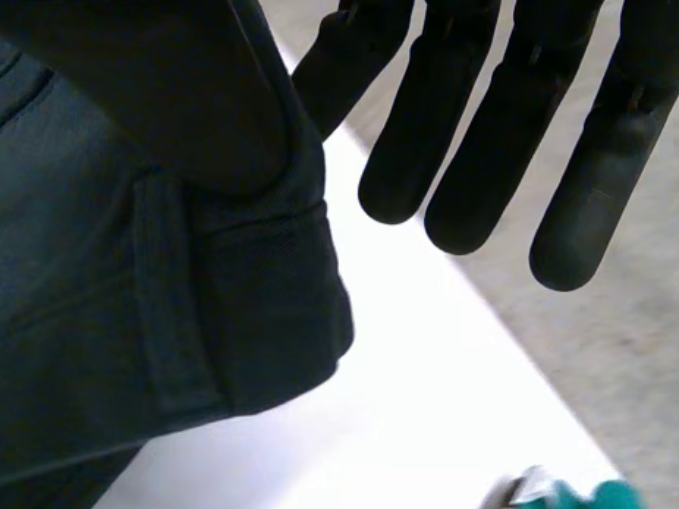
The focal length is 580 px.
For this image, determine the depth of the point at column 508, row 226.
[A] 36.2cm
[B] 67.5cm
[B] 67.5cm
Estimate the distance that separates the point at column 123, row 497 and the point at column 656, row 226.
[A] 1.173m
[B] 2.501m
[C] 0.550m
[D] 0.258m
[C] 0.550m
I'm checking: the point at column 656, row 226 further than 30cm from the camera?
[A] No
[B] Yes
[B] Yes
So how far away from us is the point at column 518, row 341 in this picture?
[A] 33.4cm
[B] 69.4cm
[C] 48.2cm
[B] 69.4cm
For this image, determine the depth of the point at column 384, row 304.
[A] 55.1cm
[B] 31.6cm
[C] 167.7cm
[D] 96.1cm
[A] 55.1cm
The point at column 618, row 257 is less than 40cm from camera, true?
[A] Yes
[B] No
[B] No
